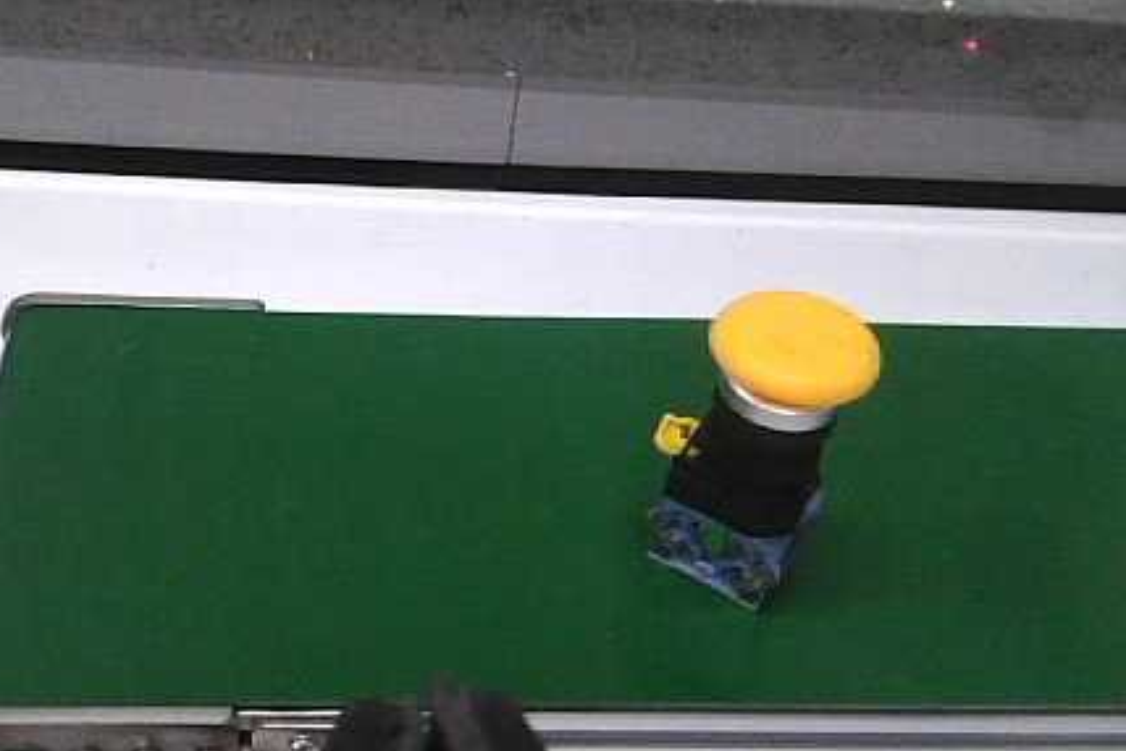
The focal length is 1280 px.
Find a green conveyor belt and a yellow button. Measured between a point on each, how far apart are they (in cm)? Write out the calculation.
Green conveyor belt: at (227, 505), depth: about 34.5 cm
Yellow button: at (788, 345), depth: about 28.8 cm
Difference in the image plane: about 13.9 cm
Depth difference = 34.5 - 28.8 = 5.7 cm
Total distance = sqrt(difference in the image plane^2 + depth difference^2) = sqrt(13.9^2 + 5.7^2) = 15.0 cm
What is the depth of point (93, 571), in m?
0.326
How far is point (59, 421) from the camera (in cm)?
36.4
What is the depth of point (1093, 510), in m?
0.364
